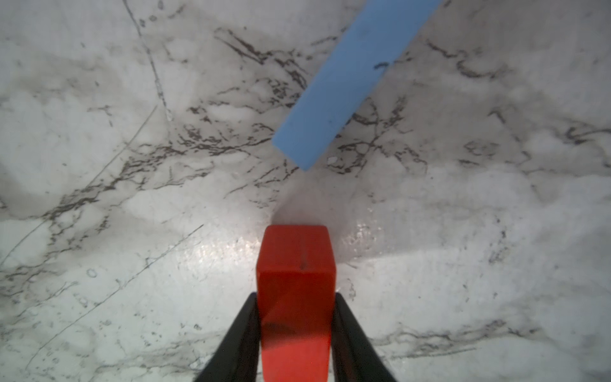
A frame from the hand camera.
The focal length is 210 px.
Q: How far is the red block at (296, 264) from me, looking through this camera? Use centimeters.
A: Depth: 7.7 centimeters.
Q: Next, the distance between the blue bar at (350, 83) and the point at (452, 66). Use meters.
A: Best guess: 0.053 meters.
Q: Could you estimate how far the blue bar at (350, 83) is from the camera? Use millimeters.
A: It's about 59 millimeters away.
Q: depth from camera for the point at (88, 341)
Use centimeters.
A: I'd say 13.7 centimeters.
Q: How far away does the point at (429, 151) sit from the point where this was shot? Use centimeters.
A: Around 9.1 centimeters.
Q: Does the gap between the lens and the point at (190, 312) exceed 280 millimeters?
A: nope
